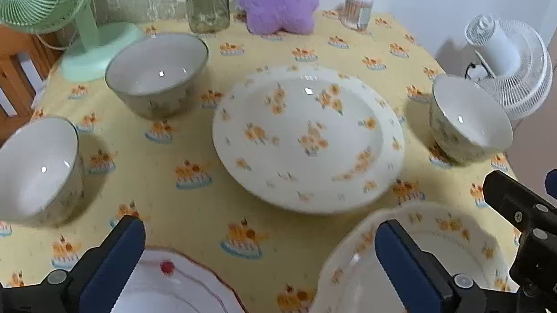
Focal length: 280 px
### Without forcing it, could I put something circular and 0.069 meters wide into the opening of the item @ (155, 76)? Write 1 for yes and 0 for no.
1

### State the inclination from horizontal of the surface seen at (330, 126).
6°

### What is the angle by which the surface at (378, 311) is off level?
14°

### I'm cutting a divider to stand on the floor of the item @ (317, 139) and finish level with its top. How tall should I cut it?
0.029 meters

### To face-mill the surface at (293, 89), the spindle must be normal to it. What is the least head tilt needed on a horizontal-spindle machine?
53°

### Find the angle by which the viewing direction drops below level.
54°

